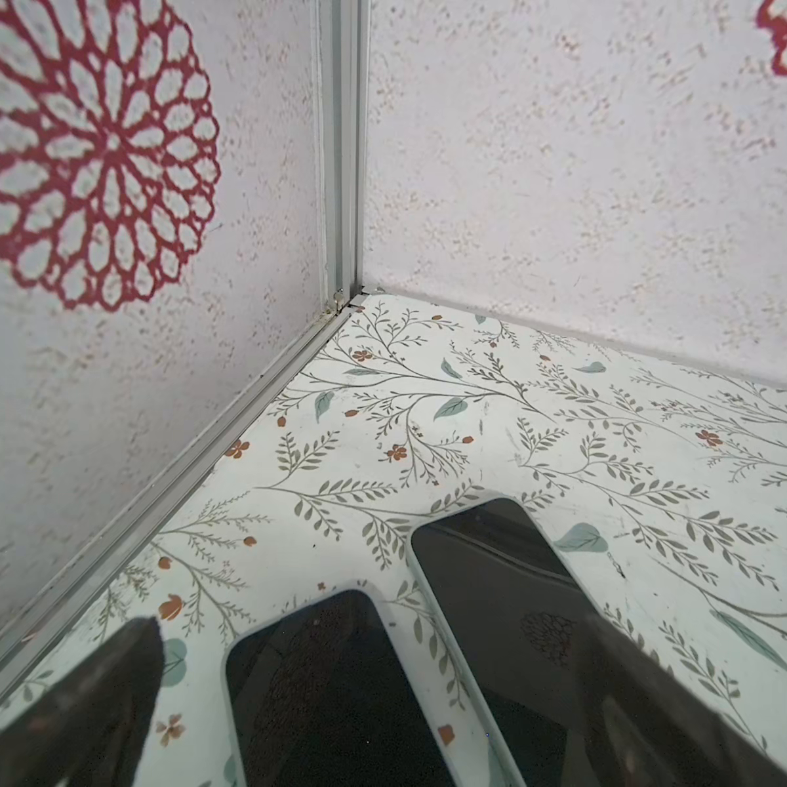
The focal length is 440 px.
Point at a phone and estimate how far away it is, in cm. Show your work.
Pixel: (322, 703)
Edge pixels: (236, 747), (409, 683)
Apparent size = sqrt((409 - 236)**2 + (747 - 683)**2) = 184 px
Physical size ~ 7.0 cm
Depth = focal length * physical size / apparent size = 440 * 7.0 / 184 = 16.7 cm
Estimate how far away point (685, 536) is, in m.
0.253
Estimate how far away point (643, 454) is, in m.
0.297
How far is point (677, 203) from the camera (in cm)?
35.8
